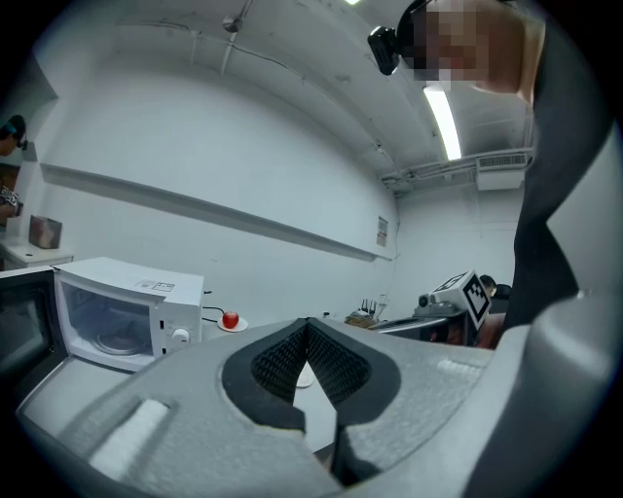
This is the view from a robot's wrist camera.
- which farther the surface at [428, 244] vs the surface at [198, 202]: The surface at [428, 244].
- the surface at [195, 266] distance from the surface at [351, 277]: 85.8 in.
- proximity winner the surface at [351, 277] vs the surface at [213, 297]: The surface at [213, 297].
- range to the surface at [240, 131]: 46.0 in.
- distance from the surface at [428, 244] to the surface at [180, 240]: 152.3 in.
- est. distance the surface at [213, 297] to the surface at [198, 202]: 35.5 in.
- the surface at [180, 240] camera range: 41.6 in.
